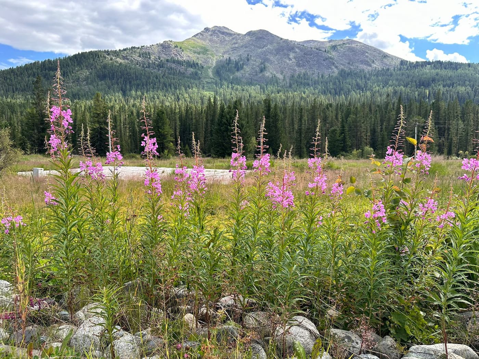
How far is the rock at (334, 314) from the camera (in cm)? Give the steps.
Edges: (327, 310), (338, 317)
True size: about 16.9 cm
Apparent size = sqrt((338 - 327)^2 + (317 - 310)^2) = 13 px
Focal length: about 270 px
Depth = focal length * true size / apparent size = 270 * 16.9 / 13 = 351.0 cm
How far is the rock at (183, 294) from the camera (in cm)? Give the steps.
Edges: (171, 292), (195, 294)
True size: about 32.2 cm
Apparent size = sqrt((195 - 171)^2 + (294 - 292)^2) = 24 px
Depth = focal length * true size / apparent size = 270 * 32.2 / 24 = 362.2 cm
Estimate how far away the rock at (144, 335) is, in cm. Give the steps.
Edges: (134, 334), (151, 328)
True size: about 19.4 cm
Apparent size = sqrt((151 - 134)^2 + (334 - 328)^2) = 18 px
Depth = focal length * true size / apparent size = 270 * 19.4 / 18 = 291.0 cm
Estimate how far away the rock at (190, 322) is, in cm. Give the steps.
Edges: (189, 313), (190, 329)
True size: about 19.6 cm
Apparent size = sqrt((190 - 189)^2 + (329 - 313)^2) = 16 px
Depth = focal length * true size / apparent size = 270 * 19.6 / 16 = 330.8 cm
